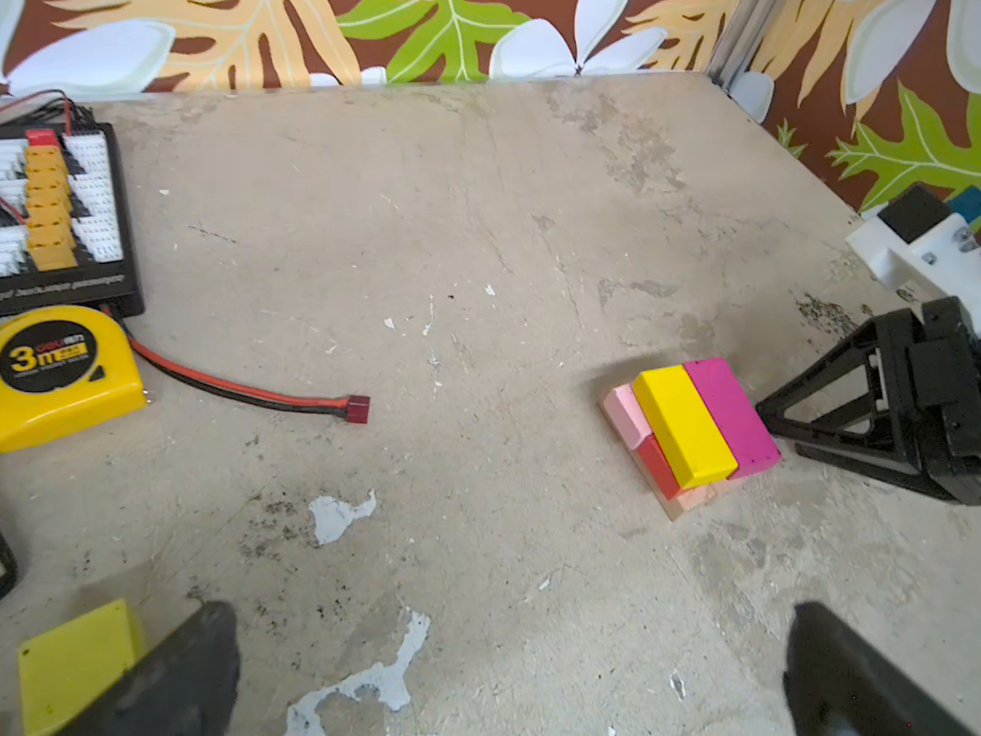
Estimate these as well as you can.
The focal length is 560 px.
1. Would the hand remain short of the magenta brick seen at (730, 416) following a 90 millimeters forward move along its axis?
yes
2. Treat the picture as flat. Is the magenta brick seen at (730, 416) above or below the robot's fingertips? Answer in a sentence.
The magenta brick seen at (730, 416) appears above the robot's fingertips in the picture.
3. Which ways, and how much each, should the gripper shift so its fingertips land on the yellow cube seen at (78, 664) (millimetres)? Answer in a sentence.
In gripper coordinates, the offset from the fingertips to the yellow cube seen at (78, 664) is 140 millimeters left, 87 millimeters down and 56 millimeters forward.
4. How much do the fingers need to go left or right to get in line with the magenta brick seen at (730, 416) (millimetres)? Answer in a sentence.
Lining my fingers up with the magenta brick seen at (730, 416) takes a sideways move of 118 millimeters right.
